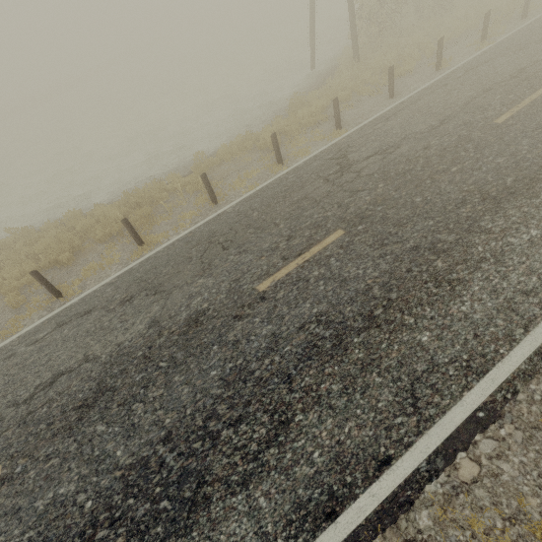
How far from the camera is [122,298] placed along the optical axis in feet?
23.9

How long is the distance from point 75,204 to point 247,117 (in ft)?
30.0

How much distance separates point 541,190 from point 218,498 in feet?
24.8

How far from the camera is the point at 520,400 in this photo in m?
4.00

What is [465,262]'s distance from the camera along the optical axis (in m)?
5.46

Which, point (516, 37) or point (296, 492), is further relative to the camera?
point (516, 37)

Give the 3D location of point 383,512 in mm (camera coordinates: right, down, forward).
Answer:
(1243, 2684, 3482)

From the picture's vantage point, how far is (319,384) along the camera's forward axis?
4571 millimetres

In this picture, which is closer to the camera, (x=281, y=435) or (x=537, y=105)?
(x=281, y=435)

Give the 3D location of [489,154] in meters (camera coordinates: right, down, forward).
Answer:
(4.88, -2.61, 7.37)

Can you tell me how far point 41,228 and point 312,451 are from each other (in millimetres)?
13325

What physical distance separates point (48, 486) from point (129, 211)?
8425mm

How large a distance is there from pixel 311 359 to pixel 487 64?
1224 cm

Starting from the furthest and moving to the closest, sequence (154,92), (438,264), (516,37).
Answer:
(154,92), (516,37), (438,264)

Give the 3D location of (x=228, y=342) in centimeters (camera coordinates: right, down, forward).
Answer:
(-76, 126, 548)

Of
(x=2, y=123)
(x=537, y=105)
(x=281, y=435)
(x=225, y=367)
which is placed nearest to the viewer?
(x=281, y=435)

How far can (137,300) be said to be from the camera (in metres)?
7.05

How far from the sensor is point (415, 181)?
7358 mm

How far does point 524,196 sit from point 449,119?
3.92 m

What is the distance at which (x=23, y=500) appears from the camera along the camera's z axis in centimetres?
439

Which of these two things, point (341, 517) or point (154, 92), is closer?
point (341, 517)

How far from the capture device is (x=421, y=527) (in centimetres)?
340
